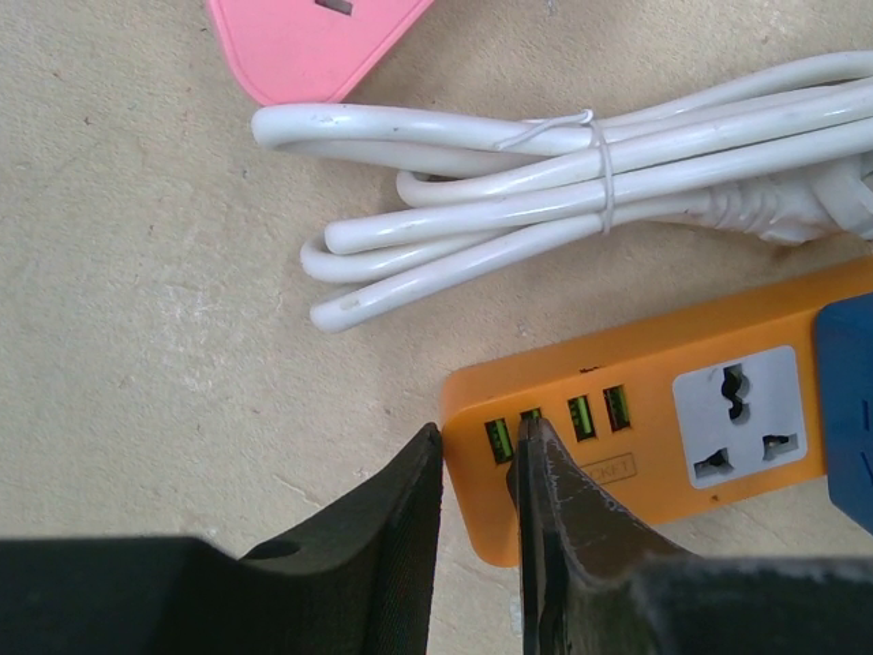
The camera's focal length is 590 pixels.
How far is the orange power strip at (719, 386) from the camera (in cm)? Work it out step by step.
Physical size ~ 5.3 cm
Edges: (696, 306), (750, 495)
Apparent size = sqrt((750 - 696)**2 + (495 - 306)**2) = 197 px
Distance = focal length * physical size / apparent size = 590 * 5.3 / 197 = 15.9 cm
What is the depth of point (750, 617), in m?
0.03
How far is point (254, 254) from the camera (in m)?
0.16
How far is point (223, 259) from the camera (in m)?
0.16
